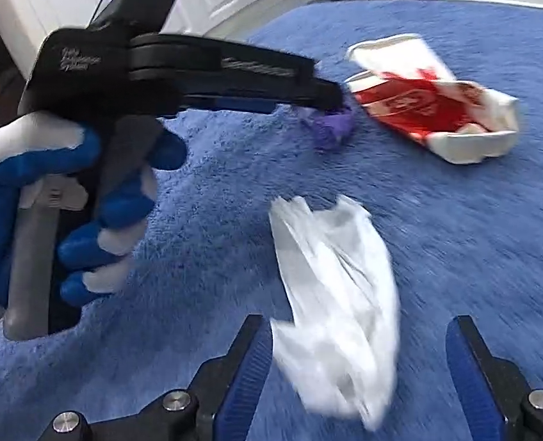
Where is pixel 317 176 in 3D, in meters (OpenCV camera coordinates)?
(0.027, -0.025, 0.226)

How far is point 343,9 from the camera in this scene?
408mm

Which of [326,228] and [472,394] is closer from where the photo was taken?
[472,394]

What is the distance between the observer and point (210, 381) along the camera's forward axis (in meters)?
0.087

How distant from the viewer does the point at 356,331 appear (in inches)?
5.78

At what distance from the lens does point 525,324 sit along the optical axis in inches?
4.93

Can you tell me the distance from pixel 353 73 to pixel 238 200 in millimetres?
143

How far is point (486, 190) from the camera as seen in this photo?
0.174 m

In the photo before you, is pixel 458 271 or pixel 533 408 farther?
pixel 458 271

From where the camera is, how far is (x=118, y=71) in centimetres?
12.9

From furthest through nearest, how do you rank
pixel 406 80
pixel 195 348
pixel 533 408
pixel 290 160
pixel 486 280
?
1. pixel 290 160
2. pixel 406 80
3. pixel 195 348
4. pixel 486 280
5. pixel 533 408

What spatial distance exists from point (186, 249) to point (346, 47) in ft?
0.757

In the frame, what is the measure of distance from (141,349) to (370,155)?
0.550 feet

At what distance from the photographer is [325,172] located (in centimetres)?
22.7

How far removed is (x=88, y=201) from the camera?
16.1 cm

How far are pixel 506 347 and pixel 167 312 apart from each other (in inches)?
6.46

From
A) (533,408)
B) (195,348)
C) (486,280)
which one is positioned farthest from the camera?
(195,348)

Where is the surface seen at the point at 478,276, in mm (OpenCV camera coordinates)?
(86, 24, 148)

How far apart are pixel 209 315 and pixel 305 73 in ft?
0.402

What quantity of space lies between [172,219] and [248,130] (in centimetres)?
8.9

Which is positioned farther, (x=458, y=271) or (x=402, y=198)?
(x=402, y=198)

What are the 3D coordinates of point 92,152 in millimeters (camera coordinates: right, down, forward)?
(-69, -25, 137)

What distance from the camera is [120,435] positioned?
0.237 ft
